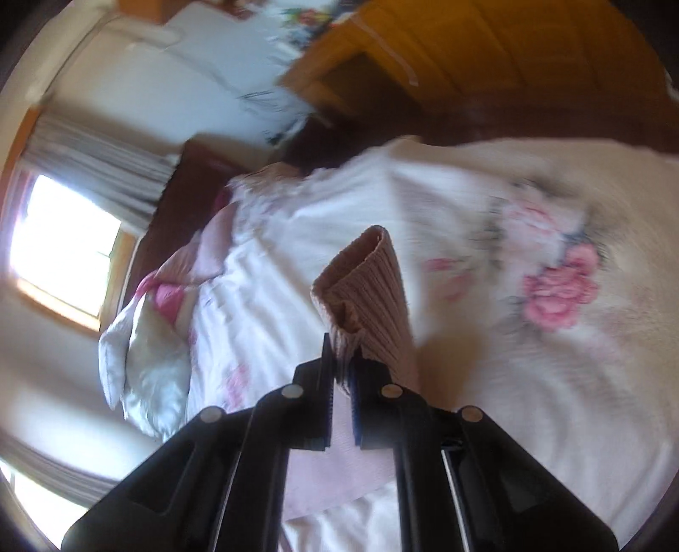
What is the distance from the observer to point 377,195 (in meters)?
0.34

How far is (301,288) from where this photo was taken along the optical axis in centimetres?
38.8

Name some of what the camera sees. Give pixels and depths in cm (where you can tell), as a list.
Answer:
- ribbed pink cuff (369, 280)
- bright window (63, 246)
- rose-printed quilt (551, 289): 15.0 cm

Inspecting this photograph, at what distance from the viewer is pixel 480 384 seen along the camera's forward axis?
168mm

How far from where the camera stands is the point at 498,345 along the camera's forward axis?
0.562 feet

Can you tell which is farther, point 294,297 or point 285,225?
point 285,225

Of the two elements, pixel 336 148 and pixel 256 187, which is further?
pixel 336 148

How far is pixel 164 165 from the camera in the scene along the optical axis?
1.29m

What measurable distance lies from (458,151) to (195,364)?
95.5 centimetres

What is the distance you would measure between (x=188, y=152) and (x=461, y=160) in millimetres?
1713

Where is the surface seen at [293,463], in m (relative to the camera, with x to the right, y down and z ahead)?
(-0.062, 0.251, 0.282)

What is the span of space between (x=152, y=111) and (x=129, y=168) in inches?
18.25

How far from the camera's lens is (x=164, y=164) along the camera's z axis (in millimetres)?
1286

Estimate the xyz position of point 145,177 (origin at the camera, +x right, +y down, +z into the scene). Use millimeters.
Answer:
(-1251, -649, 1236)

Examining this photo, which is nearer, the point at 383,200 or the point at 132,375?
the point at 383,200

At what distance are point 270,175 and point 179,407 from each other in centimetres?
119.2

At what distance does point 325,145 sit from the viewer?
5.089ft

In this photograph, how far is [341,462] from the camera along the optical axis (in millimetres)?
235
